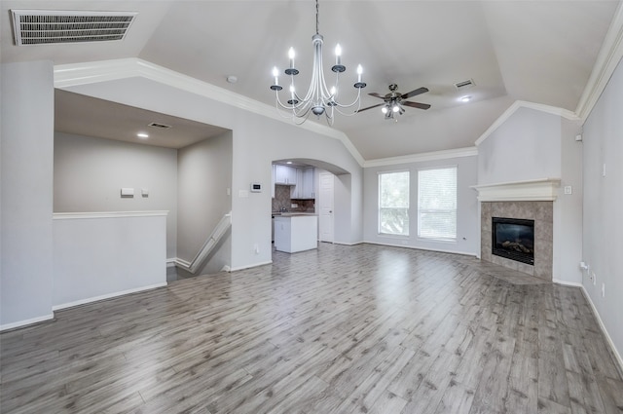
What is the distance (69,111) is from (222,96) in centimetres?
212

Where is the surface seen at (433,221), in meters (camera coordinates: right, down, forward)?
(3.22, 0.38, 6.95)

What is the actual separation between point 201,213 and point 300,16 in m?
4.06

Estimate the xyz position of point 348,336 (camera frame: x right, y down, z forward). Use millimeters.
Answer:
(348, 1235, 2516)

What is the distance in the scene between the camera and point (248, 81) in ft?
13.6

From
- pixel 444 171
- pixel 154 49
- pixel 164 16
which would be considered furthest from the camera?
pixel 444 171

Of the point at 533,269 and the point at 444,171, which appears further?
the point at 444,171

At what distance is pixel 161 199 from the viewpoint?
19.9ft

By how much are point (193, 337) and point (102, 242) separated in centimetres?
197

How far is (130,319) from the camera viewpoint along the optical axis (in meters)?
2.85

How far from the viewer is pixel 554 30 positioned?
233 cm

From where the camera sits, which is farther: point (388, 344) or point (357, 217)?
point (357, 217)

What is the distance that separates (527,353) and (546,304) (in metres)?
1.58

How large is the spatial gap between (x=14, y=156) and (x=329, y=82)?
3845mm

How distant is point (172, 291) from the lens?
3.75 metres

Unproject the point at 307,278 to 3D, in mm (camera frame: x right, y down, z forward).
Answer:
(-74, 1202, 4461)

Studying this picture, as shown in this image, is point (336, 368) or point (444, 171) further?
point (444, 171)

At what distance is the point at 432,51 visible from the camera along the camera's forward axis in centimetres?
332

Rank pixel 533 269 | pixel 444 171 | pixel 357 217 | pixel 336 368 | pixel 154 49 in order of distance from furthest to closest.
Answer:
pixel 357 217, pixel 444 171, pixel 533 269, pixel 154 49, pixel 336 368

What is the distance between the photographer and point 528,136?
15.2ft

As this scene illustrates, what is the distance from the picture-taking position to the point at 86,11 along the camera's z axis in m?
2.21

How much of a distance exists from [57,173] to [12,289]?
316 centimetres

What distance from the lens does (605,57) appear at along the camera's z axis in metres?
2.29
